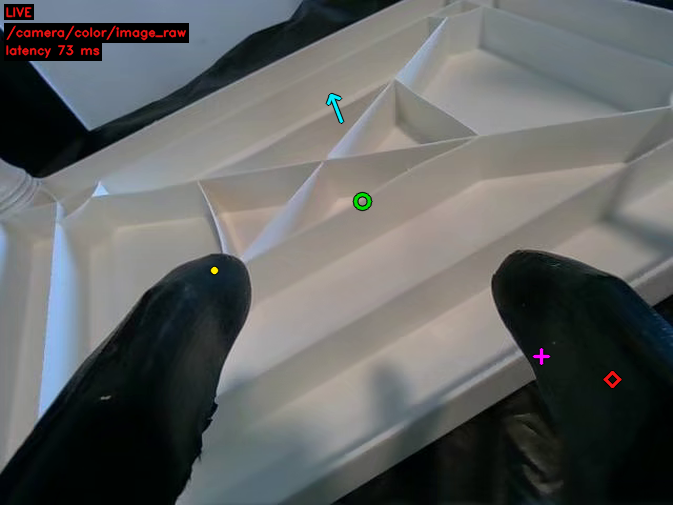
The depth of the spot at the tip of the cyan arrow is 318 millimetres.
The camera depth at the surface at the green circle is 208 millimetres.
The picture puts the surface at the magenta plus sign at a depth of 86 millimetres.
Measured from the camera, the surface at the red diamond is 66 millimetres away.
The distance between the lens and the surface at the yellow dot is 89 millimetres.
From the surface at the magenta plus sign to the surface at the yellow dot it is 69 millimetres.
